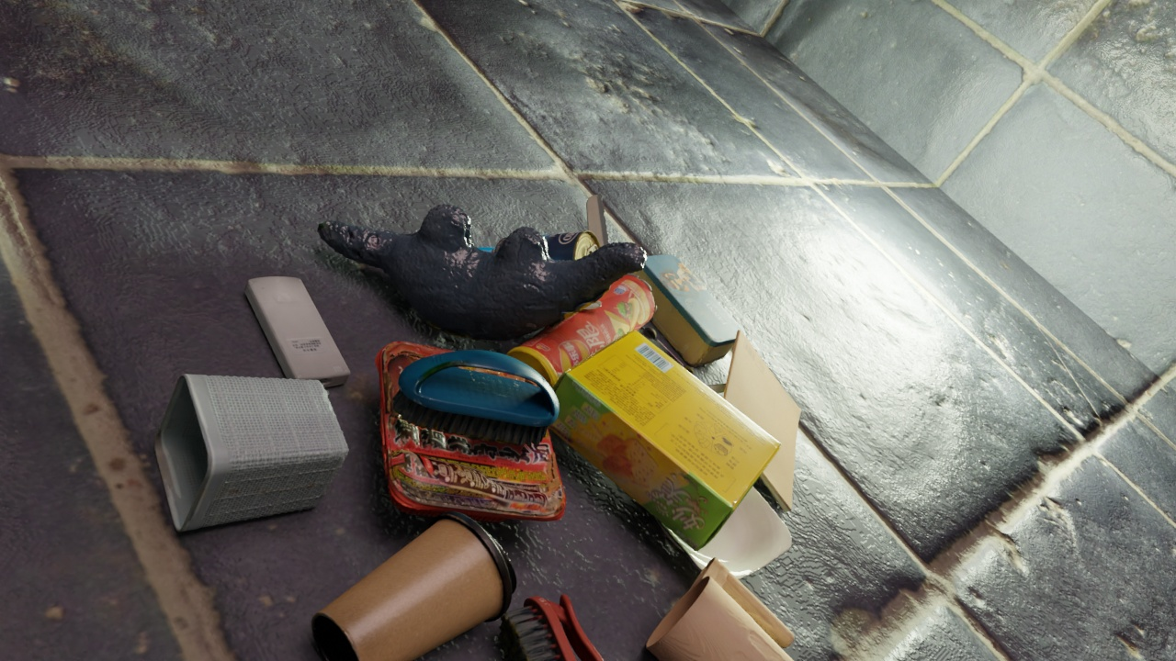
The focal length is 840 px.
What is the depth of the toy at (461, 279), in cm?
89.5
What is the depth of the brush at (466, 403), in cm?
70.9
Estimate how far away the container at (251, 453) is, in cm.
64.9
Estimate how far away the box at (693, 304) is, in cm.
116.2
